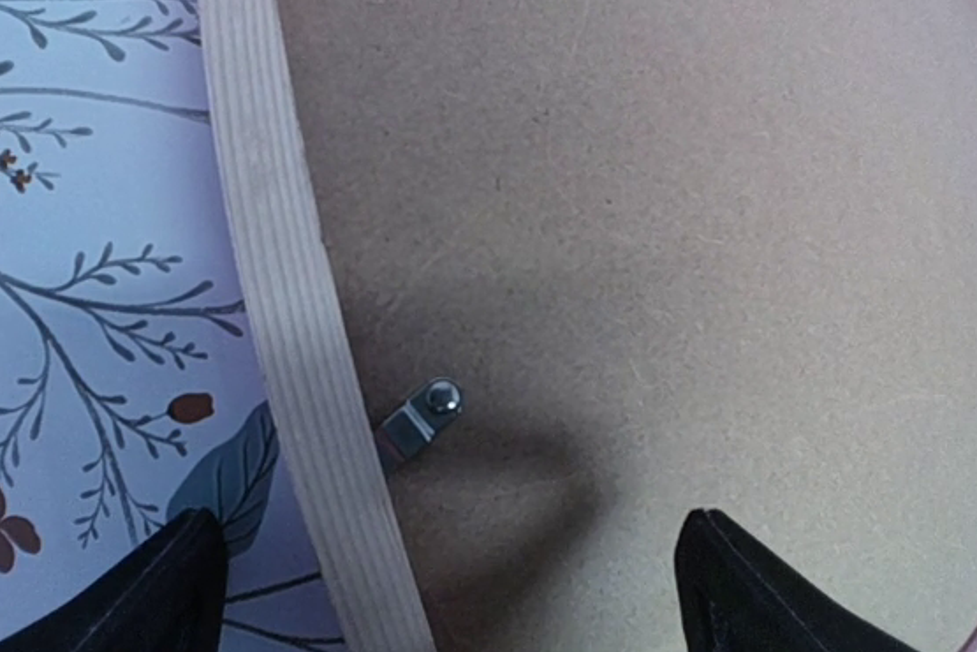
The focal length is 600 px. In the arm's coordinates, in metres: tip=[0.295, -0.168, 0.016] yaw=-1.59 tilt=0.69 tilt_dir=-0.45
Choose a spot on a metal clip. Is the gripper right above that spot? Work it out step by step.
Metal clip: pixel (432, 407)
Going straight down, the gripper lands at: (428, 528)
Gap right in the image ≈ 0.001 m
Gap up in the image ≈ 0.024 m
Image right, in the arm's axes = (cos(yaw), sin(yaw)) = (cos(-1.59), sin(-1.59)) = (-0.019, -1.000)
Image up, in the arm's axes = (-sin(yaw), cos(yaw)) = (1.000, -0.019)
Move = gap right × image right + gap up × image up = 0.001 × (-0.019, -1.000) + 0.024 × (1.000, -0.019) = (0.024, -0.001) m
Target = tip + move = (0.295, -0.168) + (0.024, -0.001) = (0.319, -0.169) m
Length of the move = √(0.024² + (-0.001)²) = 0.024 m
Lined up (within 0.02 m)? 0.024 ≥ 0.02, so no
